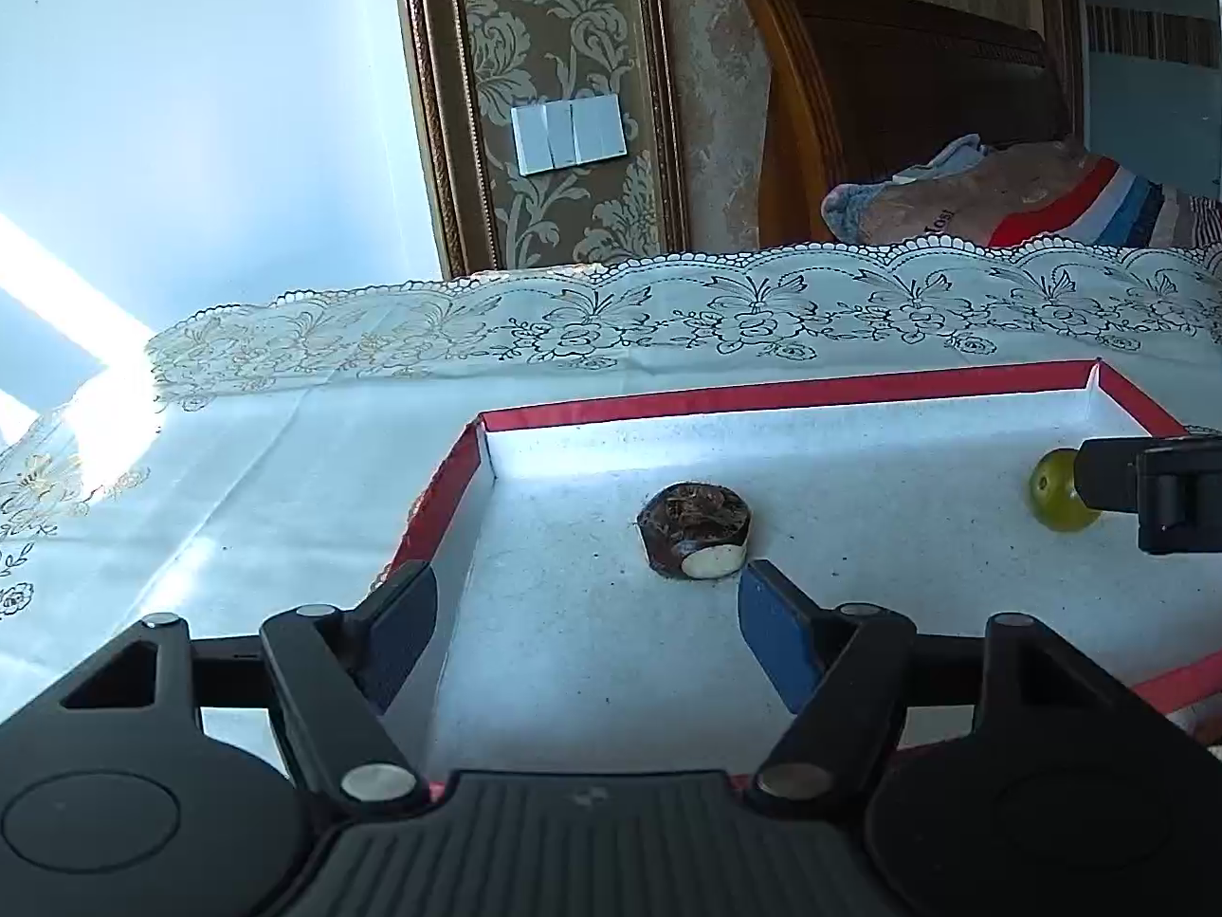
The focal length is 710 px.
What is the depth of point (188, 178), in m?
0.689
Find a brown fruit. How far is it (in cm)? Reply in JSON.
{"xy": [697, 532], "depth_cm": 24.3}
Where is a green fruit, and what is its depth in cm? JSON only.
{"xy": [1062, 501], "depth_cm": 22.8}
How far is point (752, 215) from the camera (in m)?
1.231
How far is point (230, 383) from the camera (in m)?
0.476
